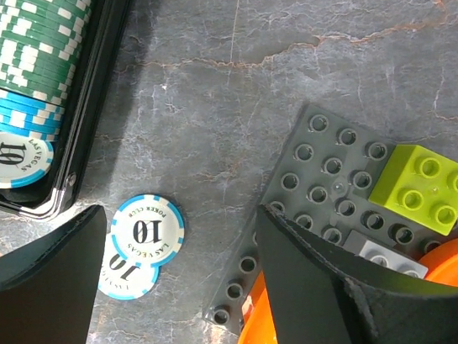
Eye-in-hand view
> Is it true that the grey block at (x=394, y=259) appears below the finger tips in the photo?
yes
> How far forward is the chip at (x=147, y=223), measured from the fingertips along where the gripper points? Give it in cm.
approximately 2.1 cm
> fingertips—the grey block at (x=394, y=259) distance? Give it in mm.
approximately 102 mm
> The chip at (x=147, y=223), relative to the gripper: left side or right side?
left
